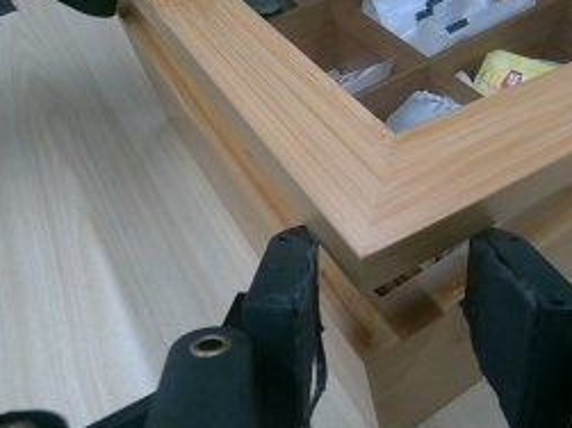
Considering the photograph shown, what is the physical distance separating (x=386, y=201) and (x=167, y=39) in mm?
114

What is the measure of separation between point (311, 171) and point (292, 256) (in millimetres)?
17

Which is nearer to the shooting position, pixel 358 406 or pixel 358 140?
pixel 358 140

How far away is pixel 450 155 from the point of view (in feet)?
0.305

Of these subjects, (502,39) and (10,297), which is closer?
(502,39)

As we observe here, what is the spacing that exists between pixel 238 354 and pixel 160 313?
0.531 ft

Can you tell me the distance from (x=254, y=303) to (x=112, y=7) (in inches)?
7.88

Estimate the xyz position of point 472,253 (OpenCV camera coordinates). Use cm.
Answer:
(3.5, 0.7, 8.9)

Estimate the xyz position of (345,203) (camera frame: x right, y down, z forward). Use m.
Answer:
(0.011, -0.002, 0.088)

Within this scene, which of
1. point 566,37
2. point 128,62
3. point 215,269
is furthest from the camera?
point 128,62

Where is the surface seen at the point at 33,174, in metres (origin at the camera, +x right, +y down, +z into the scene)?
(-0.142, -0.022, 0.302)

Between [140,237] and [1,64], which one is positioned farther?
[1,64]

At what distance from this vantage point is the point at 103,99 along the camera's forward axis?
1.113ft

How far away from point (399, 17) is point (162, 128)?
0.157 m

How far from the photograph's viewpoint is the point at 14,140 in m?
0.328

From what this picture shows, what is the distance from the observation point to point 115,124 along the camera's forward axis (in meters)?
0.318

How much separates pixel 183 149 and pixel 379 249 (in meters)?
0.225

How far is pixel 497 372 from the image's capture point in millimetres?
80

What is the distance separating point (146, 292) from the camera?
0.754 feet

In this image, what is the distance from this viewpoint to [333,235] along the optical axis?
0.287 feet

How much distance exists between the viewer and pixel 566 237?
0.363ft

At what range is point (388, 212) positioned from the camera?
8.6 centimetres

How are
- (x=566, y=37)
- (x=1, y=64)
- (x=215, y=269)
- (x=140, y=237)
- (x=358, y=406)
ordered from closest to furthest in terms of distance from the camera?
1. (x=358, y=406)
2. (x=566, y=37)
3. (x=215, y=269)
4. (x=140, y=237)
5. (x=1, y=64)
